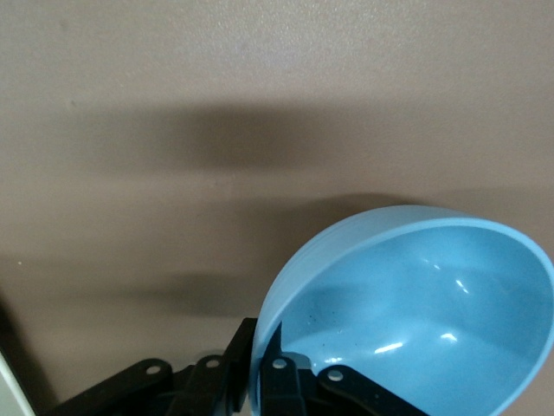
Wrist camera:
Prompt: Estimate the distance between the camera and the surface at 421,378.
[A] 47.3cm
[B] 33.6cm
[C] 23.9cm
[D] 17.0cm
Response: D

Prompt: In this photo, does the small mid-blue plain bowl at 415,312 lie less than 20cm from the point the shot was taken from?
[A] No
[B] Yes
Response: B

Prompt: Which of the surface at 359,79 and the surface at 41,292 is at the greater distance from the camera?
[A] the surface at 359,79
[B] the surface at 41,292
Response: B

